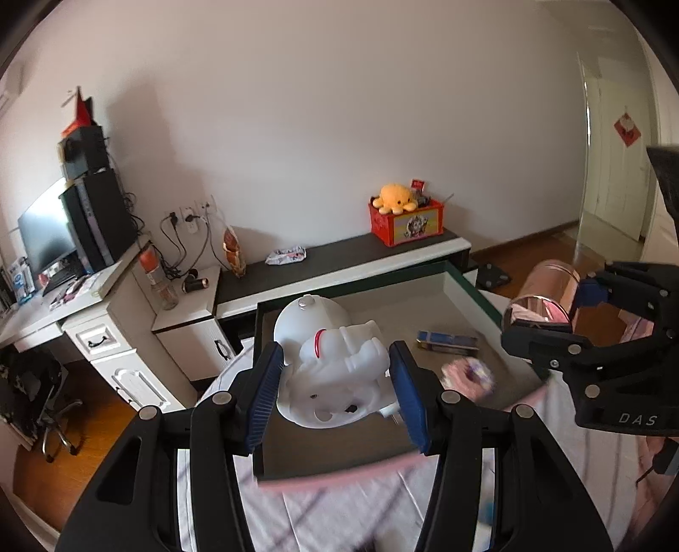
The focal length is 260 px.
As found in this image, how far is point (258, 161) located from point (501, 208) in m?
1.616

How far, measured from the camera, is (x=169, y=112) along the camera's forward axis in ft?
2.622

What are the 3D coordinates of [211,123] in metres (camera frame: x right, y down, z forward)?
(-0.528, -0.673, 0.894)

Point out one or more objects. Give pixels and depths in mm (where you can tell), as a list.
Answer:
- shallow grey-lined box [471,292]: 309 mm
- small pink-and-white toy [467,376]: 231 mm
- blue flat case [447,342]: 284 mm
- bed [339,510]

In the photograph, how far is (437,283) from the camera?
1.231 ft

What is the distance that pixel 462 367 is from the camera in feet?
0.784

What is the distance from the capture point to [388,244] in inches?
47.36

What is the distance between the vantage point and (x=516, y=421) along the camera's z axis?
2.20 inches

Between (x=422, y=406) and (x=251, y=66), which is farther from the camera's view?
(x=251, y=66)

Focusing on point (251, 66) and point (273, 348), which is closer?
point (273, 348)

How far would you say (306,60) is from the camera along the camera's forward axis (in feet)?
2.816

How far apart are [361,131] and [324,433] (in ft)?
4.020

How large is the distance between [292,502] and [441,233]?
1299mm

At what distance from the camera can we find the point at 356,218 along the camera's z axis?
1311 millimetres

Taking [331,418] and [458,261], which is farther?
[458,261]

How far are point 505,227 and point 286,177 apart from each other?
160.5 cm

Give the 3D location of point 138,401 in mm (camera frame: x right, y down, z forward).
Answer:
(-874, 548, 836)

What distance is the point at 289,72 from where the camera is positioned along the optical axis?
2.860ft
